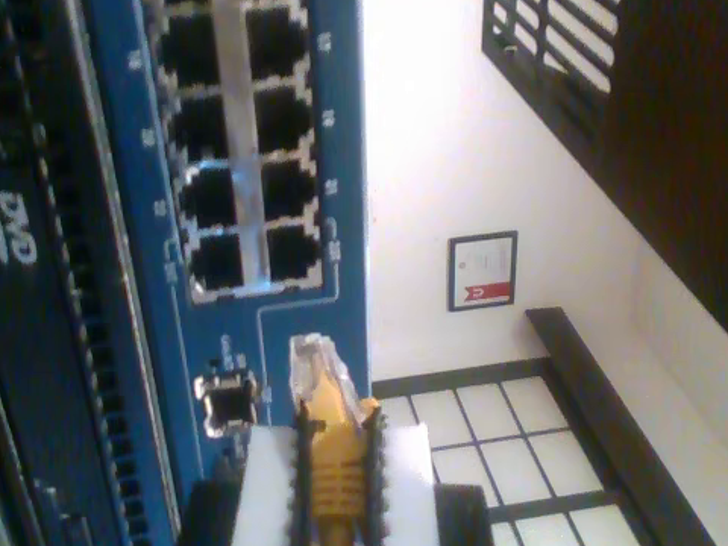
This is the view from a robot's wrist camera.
Operator: How much distance separates the camera from the blue switch located at 141,175? [mm]
Robot: 163 millimeters.
Operator: Tell me which of the small single port located at 226,402 and point 470,84 sits nearer to the lens.
Robot: The small single port located at 226,402.
Operator: is point 354,141 more distant from the lens than point 649,276
(yes/no)
Robot: No.
